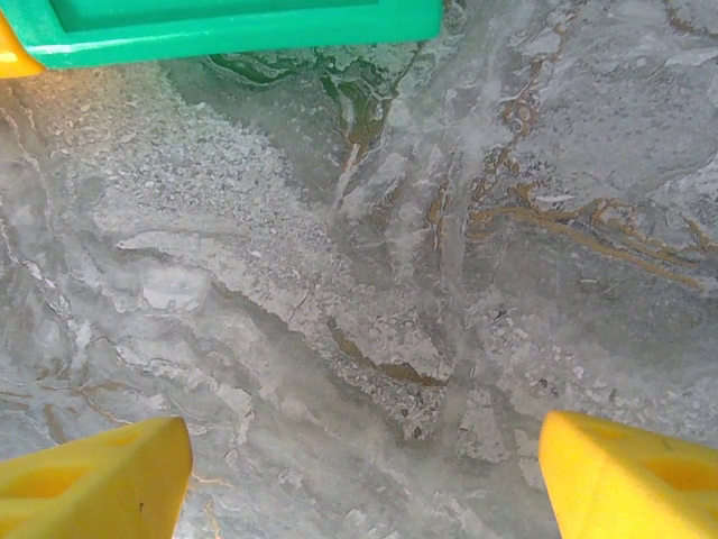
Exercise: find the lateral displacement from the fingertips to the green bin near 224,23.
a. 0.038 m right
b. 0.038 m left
b.
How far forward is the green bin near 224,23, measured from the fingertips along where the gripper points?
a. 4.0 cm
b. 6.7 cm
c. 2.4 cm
b.
